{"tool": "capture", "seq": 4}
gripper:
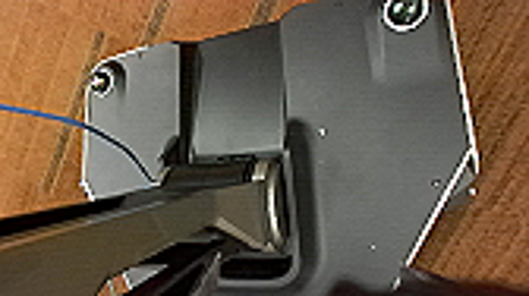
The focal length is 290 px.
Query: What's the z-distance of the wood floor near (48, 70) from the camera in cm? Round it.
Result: 98 centimeters
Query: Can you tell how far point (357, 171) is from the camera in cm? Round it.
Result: 39 centimeters
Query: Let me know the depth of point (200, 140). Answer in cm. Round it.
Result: 51 centimeters
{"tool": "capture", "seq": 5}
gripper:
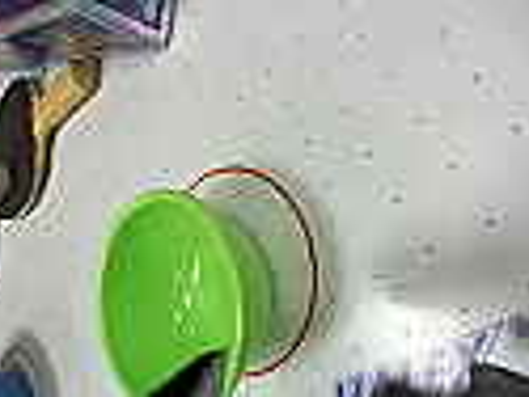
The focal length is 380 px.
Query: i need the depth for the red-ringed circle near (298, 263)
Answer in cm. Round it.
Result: 20 centimeters
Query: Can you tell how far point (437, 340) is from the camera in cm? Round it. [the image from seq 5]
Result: 15 centimeters
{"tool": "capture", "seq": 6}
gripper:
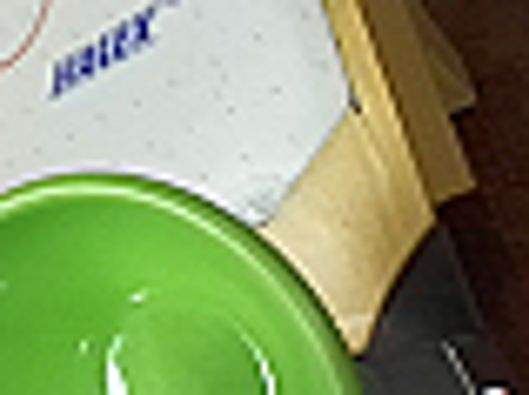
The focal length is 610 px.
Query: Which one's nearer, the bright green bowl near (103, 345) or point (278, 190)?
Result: the bright green bowl near (103, 345)
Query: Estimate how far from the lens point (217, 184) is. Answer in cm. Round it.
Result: 30 centimeters
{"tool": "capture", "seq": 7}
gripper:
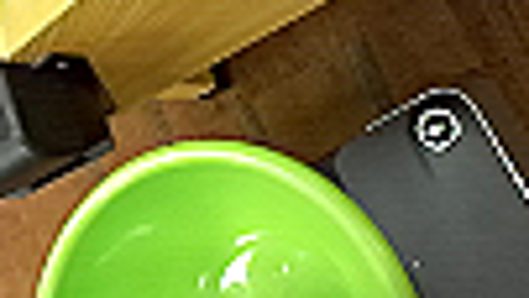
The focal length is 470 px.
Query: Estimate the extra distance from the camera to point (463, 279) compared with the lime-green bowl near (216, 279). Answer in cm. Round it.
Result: 42 centimeters
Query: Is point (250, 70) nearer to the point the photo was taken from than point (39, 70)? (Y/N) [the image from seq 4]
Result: Y
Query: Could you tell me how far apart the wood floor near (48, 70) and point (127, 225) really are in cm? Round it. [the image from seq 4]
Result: 110 centimeters
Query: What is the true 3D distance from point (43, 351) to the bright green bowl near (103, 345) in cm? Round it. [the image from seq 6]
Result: 2 centimeters
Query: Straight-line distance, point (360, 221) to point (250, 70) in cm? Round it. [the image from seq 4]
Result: 30 centimeters
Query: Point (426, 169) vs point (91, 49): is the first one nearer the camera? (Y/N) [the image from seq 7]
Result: N
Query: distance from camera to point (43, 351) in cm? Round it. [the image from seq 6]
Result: 18 centimeters
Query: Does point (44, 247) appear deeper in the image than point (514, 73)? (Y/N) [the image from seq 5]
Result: Y
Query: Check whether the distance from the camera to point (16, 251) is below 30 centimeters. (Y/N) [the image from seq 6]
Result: Y
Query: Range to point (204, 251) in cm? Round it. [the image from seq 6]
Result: 15 centimeters
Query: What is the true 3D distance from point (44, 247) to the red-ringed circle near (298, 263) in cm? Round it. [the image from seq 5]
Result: 31 centimeters
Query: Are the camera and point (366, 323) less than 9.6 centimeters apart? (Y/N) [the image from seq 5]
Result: N
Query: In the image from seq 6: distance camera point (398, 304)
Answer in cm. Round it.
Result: 27 centimeters
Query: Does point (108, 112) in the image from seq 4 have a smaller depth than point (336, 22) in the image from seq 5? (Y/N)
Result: N
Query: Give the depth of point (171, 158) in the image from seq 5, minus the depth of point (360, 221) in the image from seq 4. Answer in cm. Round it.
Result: -11 centimeters
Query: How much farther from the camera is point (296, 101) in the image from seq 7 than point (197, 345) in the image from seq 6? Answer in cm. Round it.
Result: 91 centimeters
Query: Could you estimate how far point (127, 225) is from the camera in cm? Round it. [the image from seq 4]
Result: 17 centimeters
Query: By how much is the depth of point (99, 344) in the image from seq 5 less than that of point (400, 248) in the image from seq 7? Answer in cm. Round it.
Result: 34 centimeters
